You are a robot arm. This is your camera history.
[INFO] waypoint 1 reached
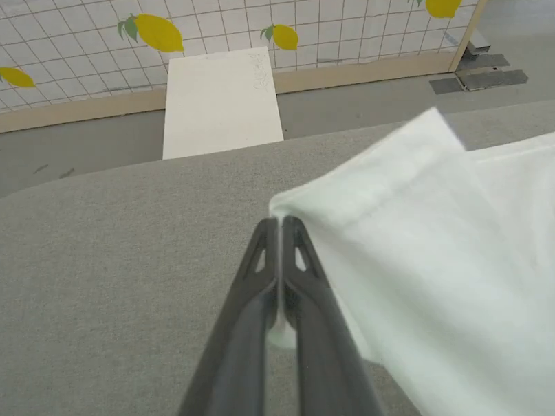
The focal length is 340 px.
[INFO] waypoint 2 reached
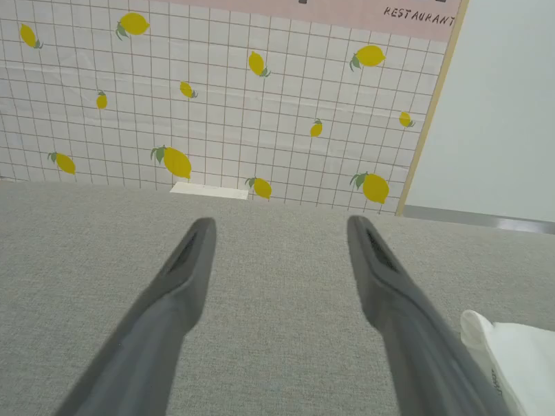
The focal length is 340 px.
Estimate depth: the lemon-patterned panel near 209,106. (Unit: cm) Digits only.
91.8
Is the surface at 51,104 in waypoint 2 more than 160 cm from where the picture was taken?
Nope
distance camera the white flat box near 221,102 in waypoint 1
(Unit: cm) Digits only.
66.6
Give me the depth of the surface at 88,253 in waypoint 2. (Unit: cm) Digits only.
34.5
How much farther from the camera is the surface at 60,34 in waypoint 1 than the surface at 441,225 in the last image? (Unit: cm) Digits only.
15.8
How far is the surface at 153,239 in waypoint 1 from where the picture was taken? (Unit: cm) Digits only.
28.3
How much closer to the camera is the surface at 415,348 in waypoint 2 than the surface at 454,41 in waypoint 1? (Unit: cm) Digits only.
71.6
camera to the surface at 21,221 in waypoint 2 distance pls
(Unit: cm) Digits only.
38.9
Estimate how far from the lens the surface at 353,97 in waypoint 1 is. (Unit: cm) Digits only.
86.0
